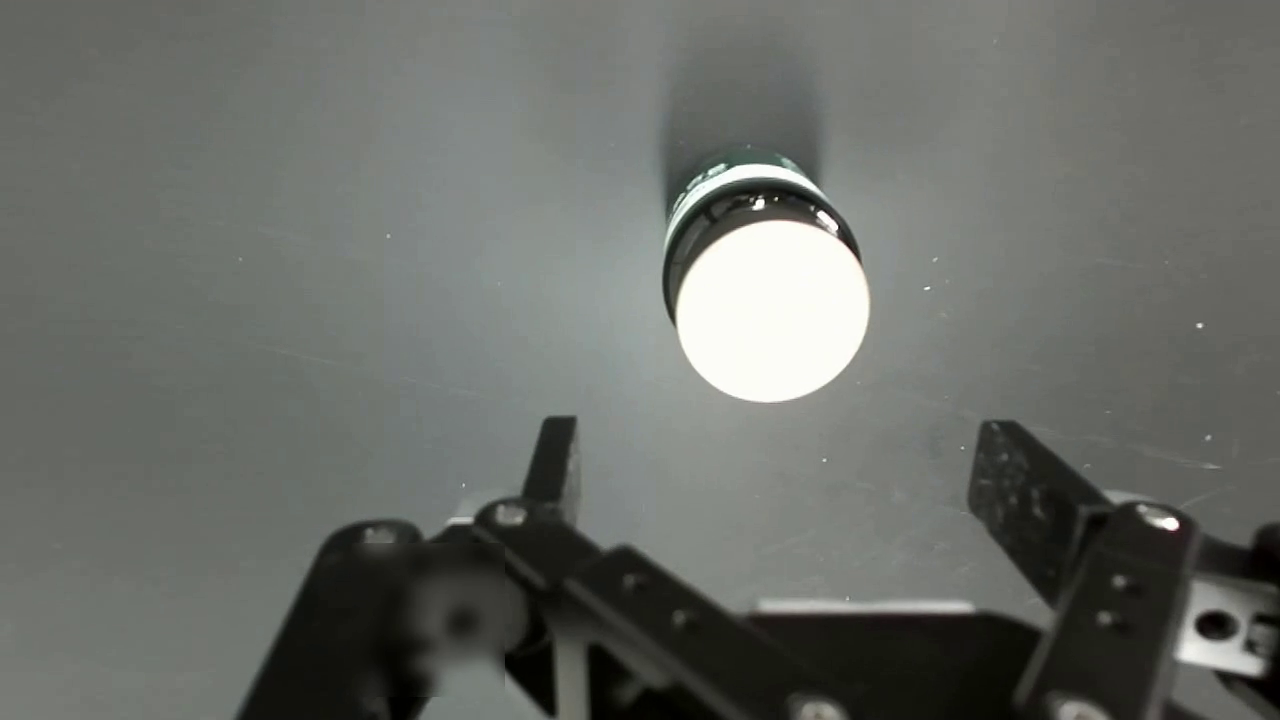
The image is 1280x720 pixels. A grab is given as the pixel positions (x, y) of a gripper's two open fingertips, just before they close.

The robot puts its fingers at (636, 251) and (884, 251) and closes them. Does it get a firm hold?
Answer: Yes

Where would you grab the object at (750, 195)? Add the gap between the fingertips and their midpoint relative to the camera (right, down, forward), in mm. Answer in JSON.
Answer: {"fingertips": [[642, 313], [887, 233]], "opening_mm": 74, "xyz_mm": [34, -26, 216]}

